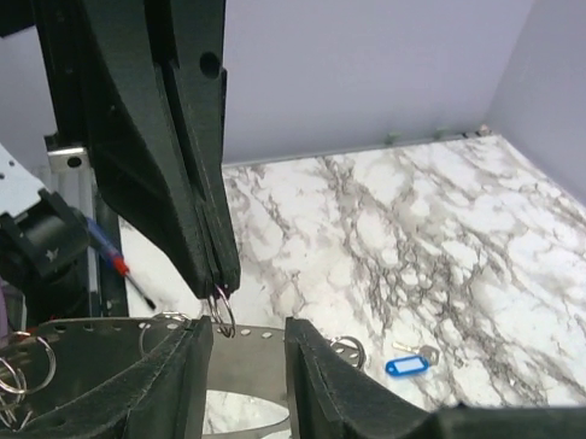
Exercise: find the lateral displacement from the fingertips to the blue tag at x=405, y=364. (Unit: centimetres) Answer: Right: 16.5 cm.
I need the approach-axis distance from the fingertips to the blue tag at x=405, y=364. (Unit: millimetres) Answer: 177 mm.
